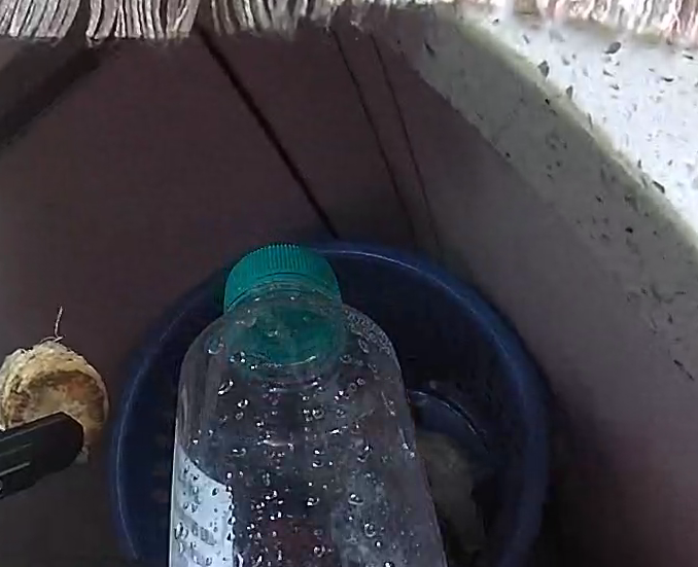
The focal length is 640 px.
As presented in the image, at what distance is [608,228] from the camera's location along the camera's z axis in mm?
97

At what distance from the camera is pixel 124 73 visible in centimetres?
24.3

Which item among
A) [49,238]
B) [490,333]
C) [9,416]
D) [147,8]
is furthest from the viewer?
[490,333]

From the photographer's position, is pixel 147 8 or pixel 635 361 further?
pixel 635 361

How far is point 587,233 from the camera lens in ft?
0.35

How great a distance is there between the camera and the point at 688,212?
78 mm

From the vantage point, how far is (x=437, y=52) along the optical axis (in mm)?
118

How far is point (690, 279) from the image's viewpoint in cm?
8.1

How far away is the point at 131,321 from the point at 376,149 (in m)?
0.18

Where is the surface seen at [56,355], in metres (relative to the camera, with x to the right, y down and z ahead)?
(-0.093, 0.020, 0.187)

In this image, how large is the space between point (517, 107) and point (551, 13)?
0.058 ft

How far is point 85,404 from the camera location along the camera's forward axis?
0.618 ft

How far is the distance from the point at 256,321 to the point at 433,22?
78mm

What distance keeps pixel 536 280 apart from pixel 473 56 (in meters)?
0.15

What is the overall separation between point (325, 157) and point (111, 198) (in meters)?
0.12

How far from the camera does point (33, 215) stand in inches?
10.60

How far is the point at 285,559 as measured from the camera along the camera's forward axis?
99 millimetres

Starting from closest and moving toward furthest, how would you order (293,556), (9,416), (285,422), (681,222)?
(681,222) < (293,556) < (285,422) < (9,416)

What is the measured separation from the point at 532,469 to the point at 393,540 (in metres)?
0.22

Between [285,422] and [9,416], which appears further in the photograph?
[9,416]

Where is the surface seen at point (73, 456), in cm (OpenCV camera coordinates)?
(-8.3, 5.0, 17.3)

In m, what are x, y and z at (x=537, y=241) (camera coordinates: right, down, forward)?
(0.065, -0.016, 0.215)

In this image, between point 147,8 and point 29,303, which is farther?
point 29,303
